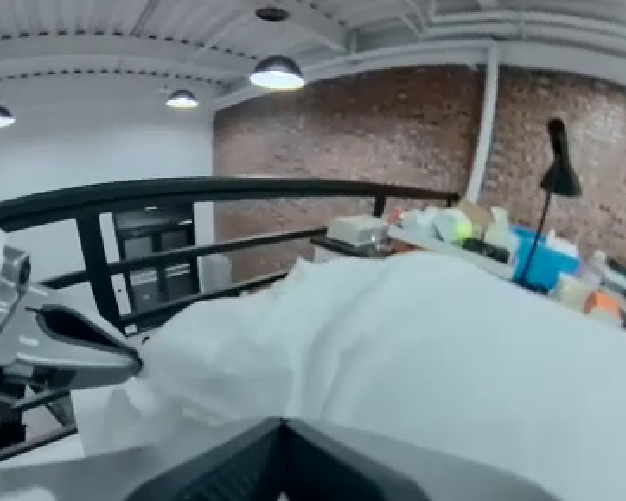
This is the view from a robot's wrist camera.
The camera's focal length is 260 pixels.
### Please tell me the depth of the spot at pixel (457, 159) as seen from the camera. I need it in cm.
255.1 cm

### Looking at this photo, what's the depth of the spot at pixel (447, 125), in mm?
2565 mm

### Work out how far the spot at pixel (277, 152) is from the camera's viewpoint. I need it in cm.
438.8 cm

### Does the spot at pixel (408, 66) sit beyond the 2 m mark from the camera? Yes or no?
yes

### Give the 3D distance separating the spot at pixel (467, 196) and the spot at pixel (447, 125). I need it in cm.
80.4 cm

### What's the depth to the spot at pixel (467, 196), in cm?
240.8 cm

